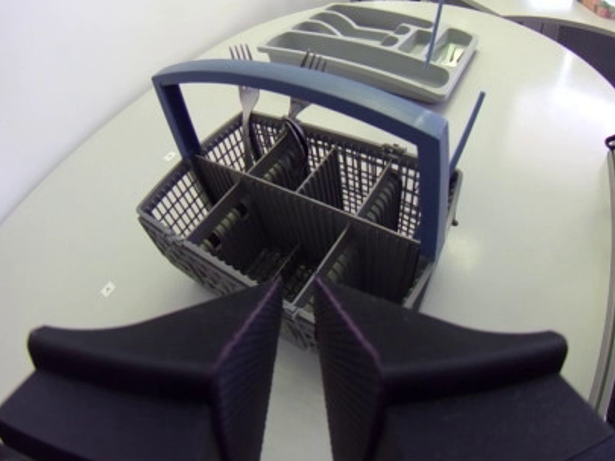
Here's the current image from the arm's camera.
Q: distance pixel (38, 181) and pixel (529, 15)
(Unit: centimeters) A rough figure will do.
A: 134 cm
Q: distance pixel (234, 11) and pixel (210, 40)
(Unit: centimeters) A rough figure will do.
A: 12 cm
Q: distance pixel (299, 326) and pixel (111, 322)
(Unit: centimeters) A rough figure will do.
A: 24 cm
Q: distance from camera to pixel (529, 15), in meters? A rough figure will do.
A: It's 0.71 m away.
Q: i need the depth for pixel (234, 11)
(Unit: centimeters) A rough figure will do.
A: 78 cm from the camera.
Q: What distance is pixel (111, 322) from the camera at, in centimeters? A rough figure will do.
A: Estimated at 33 cm.
